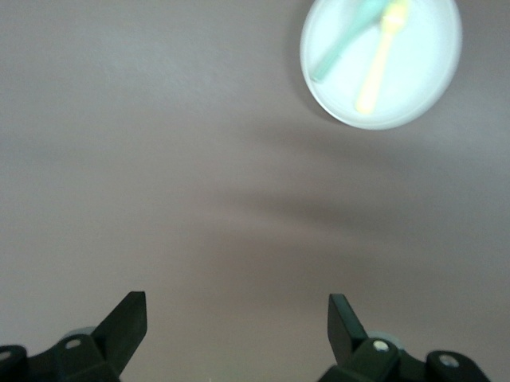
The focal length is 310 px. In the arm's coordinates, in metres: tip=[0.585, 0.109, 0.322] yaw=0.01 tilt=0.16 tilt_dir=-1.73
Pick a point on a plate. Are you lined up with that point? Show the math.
Plate: at (424, 56)
Where the gripper would land: (256, 184)
Error right in the image ≈ 0.232 m
Error up in the image ≈ 0.177 m
Image right, in the arm's axes = (cos(yaw), sin(yaw)) = (cos(0.01), sin(0.01)) = (1.000, 0.010)
Image up, in the arm's axes = (-sin(yaw), cos(yaw)) = (-0.010, 1.000)
Move = error right · image right + error up · image up = 0.232 · (1.000, 0.010) + 0.177 · (-0.010, 1.000) = (0.230, 0.179) m
Goal = tip + move = (0.585, 0.109) + (0.230, 0.179) = (0.815, 0.288) m
Length of the move = √(0.230² + 0.179²) = 0.291 m
Lined up (within 0.02 m)? 0.291 ≥ 0.02, so no
